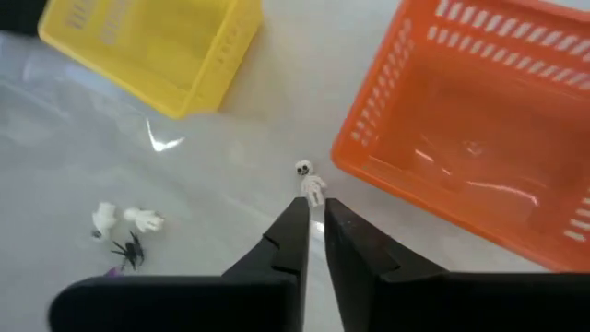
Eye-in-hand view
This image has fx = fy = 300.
Q: Sideways bump of the black spider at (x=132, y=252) with the gripper: trailing edge is right or left, camera view?
A: right
Q: Which side of the image centre is crowded by the black spider, left or right?
A: left
